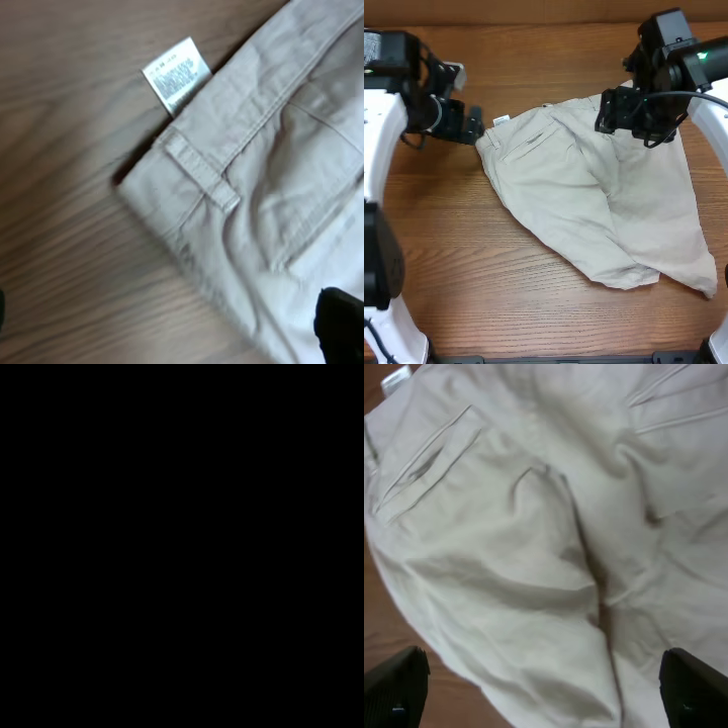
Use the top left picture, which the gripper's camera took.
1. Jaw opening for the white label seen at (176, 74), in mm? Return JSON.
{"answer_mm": 38}
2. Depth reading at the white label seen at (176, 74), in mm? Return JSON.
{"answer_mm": 203}
